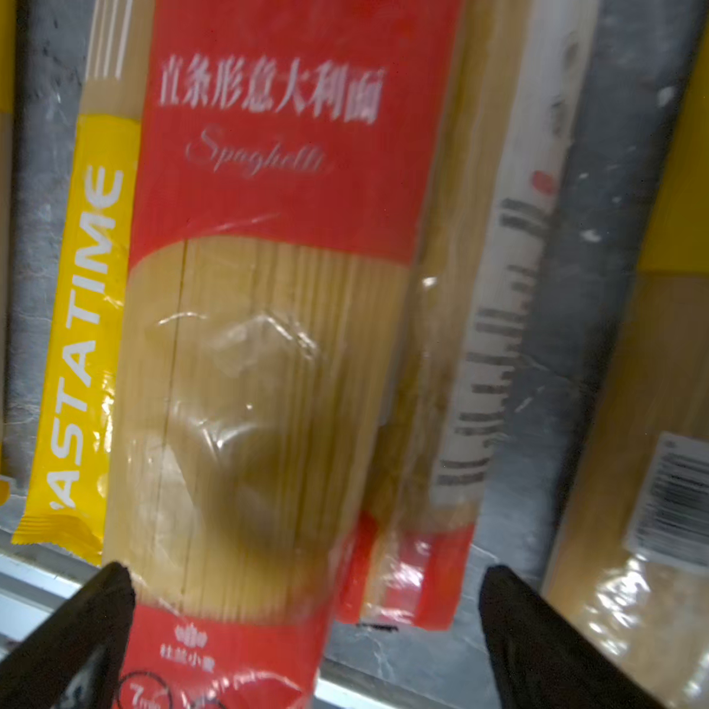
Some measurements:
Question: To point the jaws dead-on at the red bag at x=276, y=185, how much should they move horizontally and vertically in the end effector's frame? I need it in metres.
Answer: Left: 0.007 m, up: 0.078 m.

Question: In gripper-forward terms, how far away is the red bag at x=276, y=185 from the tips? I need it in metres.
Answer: 0.051 m.

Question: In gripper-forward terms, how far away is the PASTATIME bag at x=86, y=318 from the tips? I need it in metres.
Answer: 0.067 m.

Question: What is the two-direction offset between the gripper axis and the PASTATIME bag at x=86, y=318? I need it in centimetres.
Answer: Left: 7.5 cm, up: 3.6 cm.

